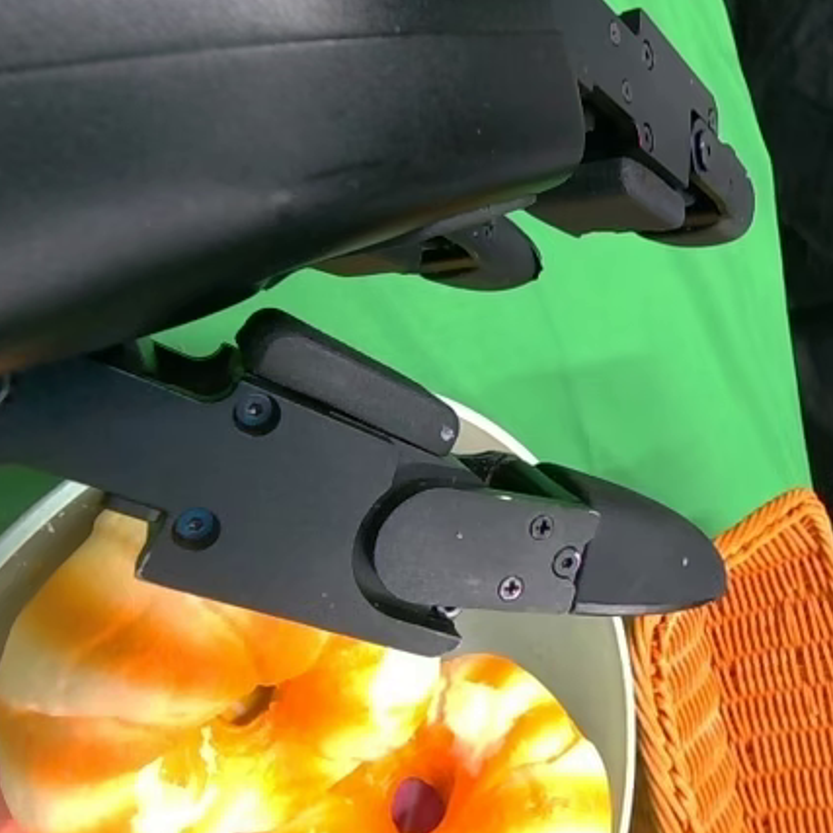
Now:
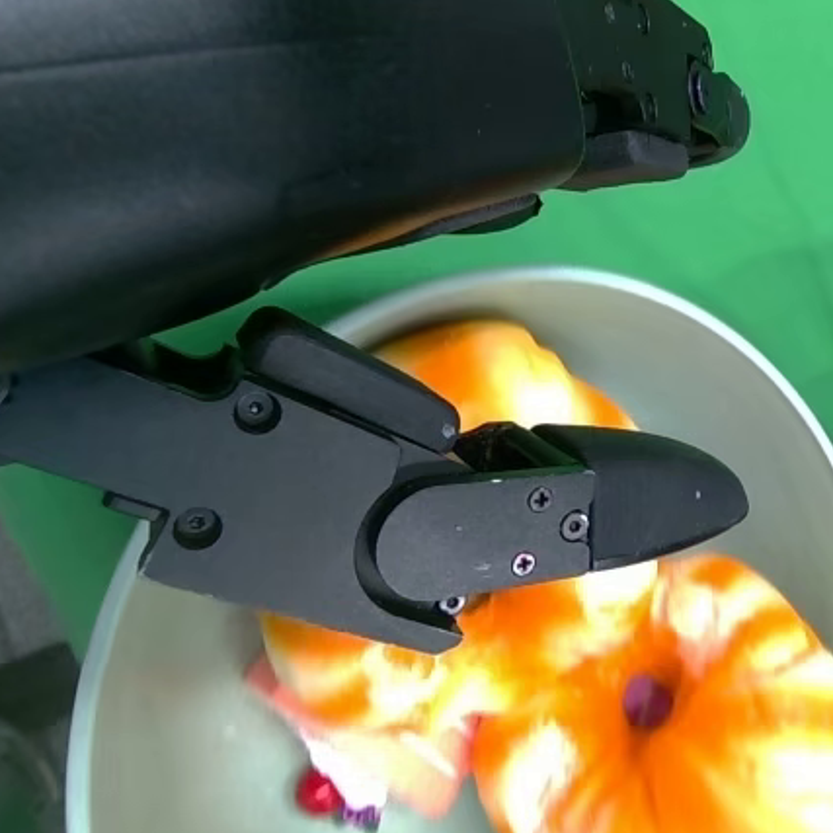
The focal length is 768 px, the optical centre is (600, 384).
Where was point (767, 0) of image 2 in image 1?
hidden
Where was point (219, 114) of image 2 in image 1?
on the gripper
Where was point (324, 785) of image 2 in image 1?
out of view
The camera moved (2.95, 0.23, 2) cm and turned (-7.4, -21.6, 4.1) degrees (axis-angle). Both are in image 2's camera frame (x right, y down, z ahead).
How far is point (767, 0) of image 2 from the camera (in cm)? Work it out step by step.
Same point in image 1: hidden, so can't triangulate
Depth ~ 34.3 cm
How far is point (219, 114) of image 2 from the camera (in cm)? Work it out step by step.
Same point in image 1: it moves with the camera, so can't triangulate
Depth ~ 6.6 cm
